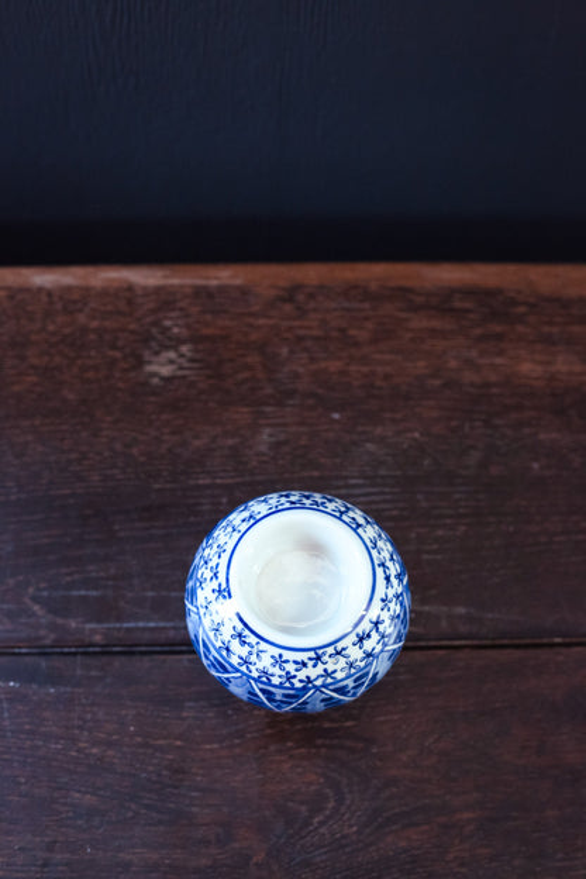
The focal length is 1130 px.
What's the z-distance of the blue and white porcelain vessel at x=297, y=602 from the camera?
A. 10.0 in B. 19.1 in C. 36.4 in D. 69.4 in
B. 19.1 in
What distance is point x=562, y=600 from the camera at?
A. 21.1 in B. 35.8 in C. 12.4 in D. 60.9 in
A. 21.1 in
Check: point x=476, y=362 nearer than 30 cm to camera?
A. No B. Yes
A. No
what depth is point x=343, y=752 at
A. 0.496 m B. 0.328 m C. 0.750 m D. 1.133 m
A. 0.496 m
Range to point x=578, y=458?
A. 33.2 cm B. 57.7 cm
B. 57.7 cm
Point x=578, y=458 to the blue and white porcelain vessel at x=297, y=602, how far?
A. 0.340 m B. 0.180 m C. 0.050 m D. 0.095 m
B. 0.180 m
